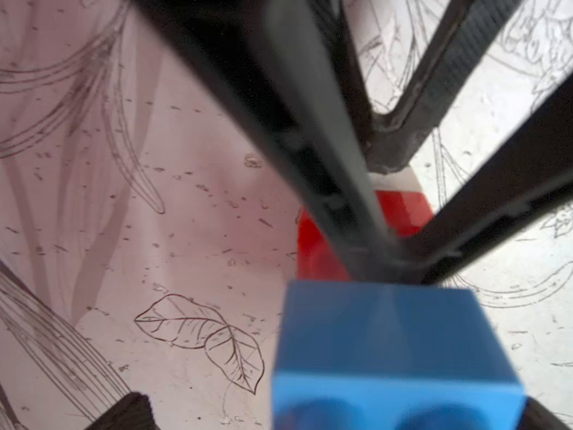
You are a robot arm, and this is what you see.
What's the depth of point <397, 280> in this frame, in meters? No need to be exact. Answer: Approximately 0.07 meters.
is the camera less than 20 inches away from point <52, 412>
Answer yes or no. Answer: Yes
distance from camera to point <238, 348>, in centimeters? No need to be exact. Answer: Roughly 18 centimeters from the viewpoint.
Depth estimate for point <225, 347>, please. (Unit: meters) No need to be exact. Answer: Maybe 0.18 meters.
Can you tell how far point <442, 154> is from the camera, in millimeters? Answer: Estimated at 125 millimeters.
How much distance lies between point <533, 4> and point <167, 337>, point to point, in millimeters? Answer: My estimate is 188 millimeters.
